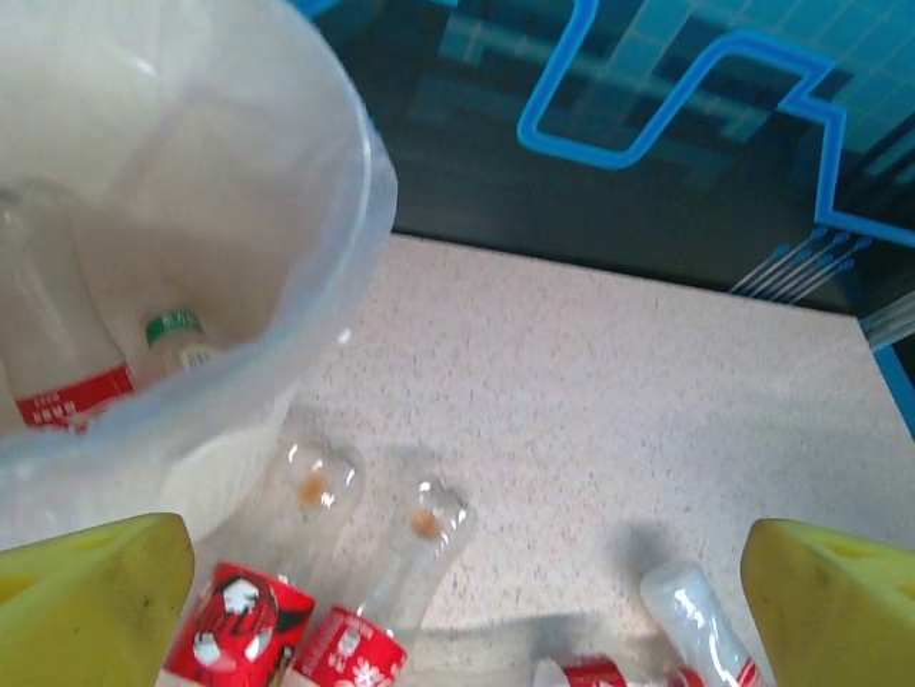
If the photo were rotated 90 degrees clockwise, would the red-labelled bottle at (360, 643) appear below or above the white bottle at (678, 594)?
above

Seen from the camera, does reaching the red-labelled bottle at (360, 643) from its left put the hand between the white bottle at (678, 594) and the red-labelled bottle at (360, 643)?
no

